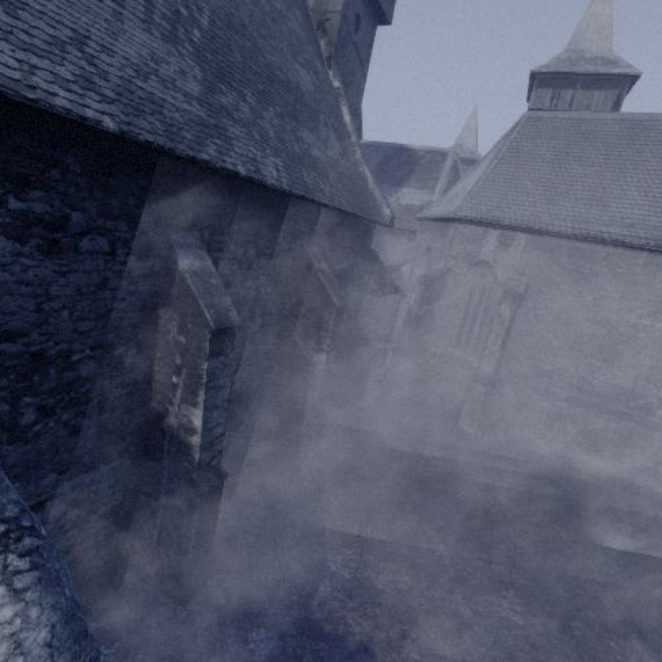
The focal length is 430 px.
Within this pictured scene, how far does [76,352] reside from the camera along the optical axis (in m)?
5.17

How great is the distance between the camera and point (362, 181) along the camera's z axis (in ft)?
44.3

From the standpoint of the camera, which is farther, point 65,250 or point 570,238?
point 570,238

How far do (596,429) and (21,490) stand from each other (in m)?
15.9

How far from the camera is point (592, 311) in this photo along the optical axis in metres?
14.7

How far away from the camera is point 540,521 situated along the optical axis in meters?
11.7

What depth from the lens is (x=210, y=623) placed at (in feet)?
22.1

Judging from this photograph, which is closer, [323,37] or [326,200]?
[326,200]

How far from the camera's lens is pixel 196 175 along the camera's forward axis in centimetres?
631

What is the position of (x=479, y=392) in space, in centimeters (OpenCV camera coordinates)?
(519, 221, 1547)

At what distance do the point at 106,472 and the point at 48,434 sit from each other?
4.30 feet

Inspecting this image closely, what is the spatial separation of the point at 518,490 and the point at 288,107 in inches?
482

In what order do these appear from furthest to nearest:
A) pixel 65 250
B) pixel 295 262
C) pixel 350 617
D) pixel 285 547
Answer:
pixel 295 262, pixel 285 547, pixel 350 617, pixel 65 250

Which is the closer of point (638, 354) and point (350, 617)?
point (350, 617)

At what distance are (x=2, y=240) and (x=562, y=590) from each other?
37.8 feet

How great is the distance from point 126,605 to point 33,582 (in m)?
4.87

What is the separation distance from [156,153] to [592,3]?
83.0 feet

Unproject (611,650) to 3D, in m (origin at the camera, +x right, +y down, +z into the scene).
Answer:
(5.11, 5.87, 7.95)

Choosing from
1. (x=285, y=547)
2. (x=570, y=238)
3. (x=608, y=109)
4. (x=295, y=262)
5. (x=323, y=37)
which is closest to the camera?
(x=285, y=547)

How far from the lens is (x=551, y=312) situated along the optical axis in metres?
15.3

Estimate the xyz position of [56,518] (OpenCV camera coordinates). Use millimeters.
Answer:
(-3640, 2490, 5474)

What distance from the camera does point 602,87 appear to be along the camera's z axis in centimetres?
2083

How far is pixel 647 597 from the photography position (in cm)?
960
